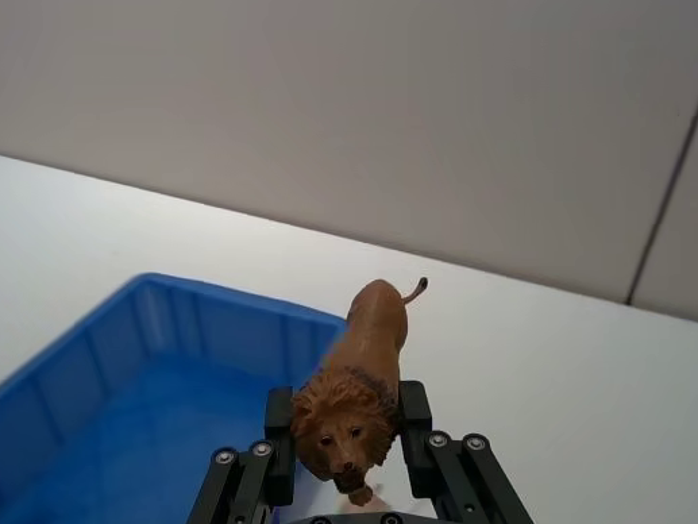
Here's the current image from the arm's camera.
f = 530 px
**Question:** Between the brown doll at 367,349 and point 574,237, what's closest to the camera? Answer in a sentence.
**Answer:** The brown doll at 367,349 is the nearer one.

**Question:** Who's closer to the camera, point 15,223 or point 64,420? Answer in a sentence.
**Answer:** That would be point 64,420.

**Question:** What's the depth to point 448,246? [inches] Answer in a sentence.
**Answer:** That's 22.2 in.

